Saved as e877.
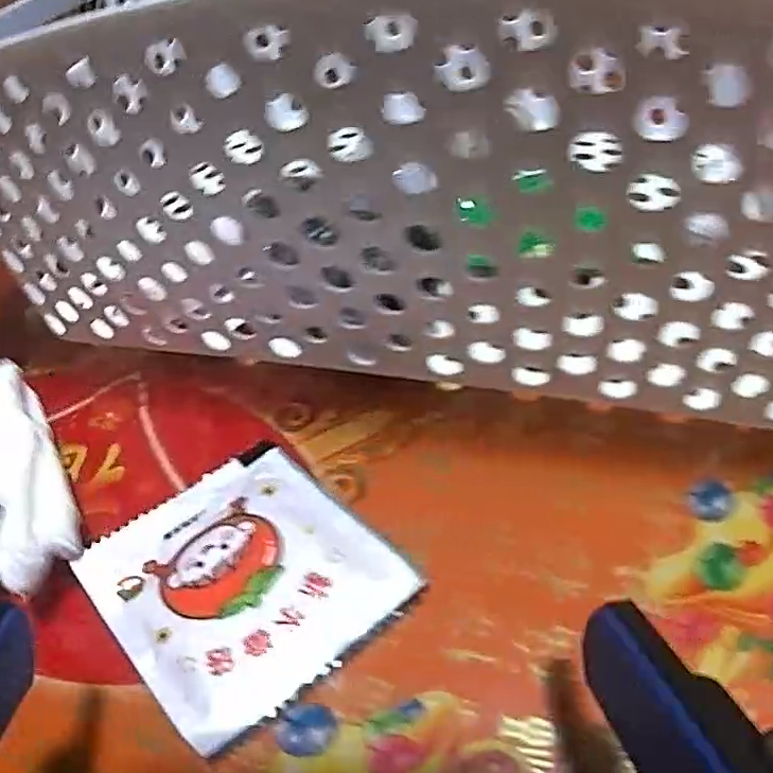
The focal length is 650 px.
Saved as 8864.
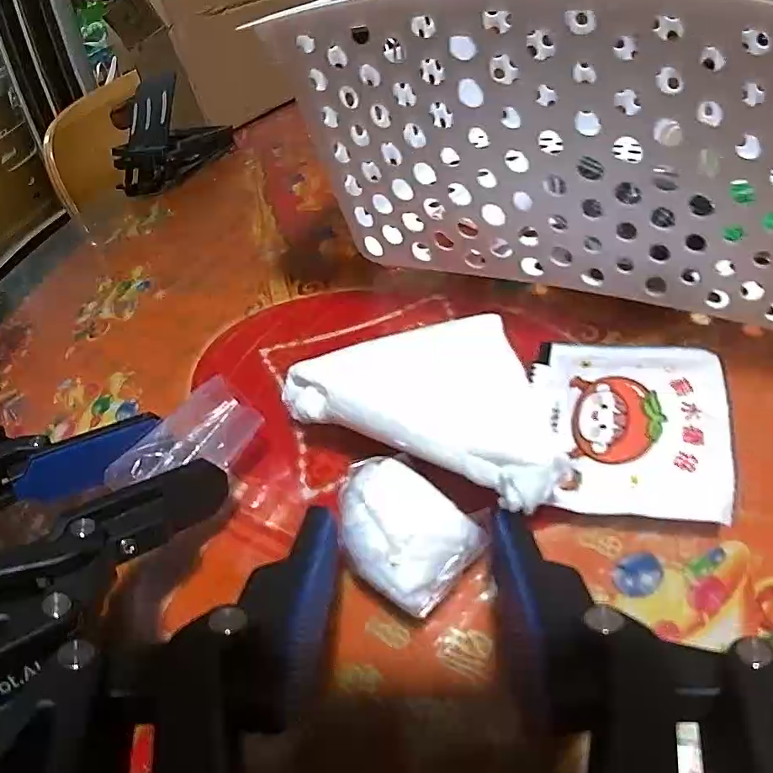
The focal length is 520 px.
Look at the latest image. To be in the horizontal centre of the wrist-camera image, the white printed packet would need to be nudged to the left.
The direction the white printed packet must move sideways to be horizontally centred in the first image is right.
